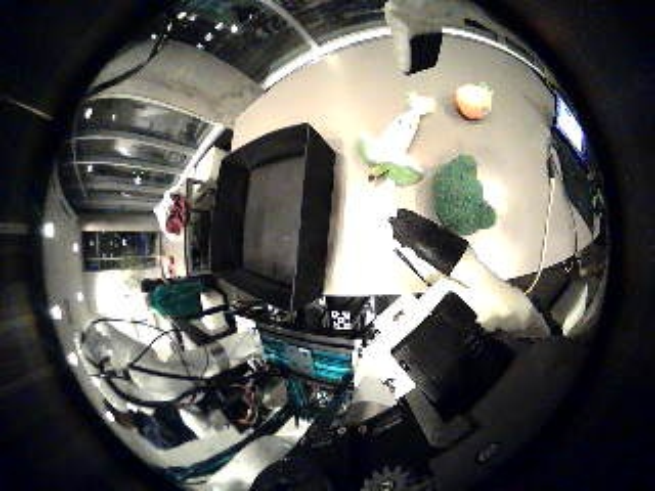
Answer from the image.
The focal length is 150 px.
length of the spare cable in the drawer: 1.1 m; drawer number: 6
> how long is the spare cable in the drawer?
the spare cable is 1.1 m long.
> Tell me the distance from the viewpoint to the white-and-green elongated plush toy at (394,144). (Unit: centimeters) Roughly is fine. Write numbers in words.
twenty-eight centimetres
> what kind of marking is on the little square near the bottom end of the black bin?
it has a blocky black and white pattern, like a printed marker tag.
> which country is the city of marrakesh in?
marrakesh is in morocco.
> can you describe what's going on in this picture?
it's a fisheye view of a pale table with a black bin and a few soft-looking items on it, including a green broccoli shape and a round orange one. robot hardware and a tangle of cables fill the lower part of the view. there are dark windows with lights in them along the upper left.
